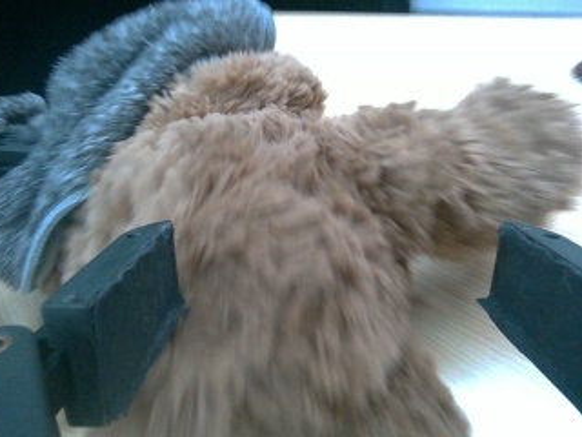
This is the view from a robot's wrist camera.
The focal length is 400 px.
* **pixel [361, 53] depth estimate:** 16.5 in
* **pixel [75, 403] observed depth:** 2.5 in
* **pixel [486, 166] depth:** 5.9 in
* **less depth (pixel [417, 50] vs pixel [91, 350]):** Pixel [91, 350]
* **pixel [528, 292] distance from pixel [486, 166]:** 3.2 in
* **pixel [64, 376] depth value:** 2.4 in
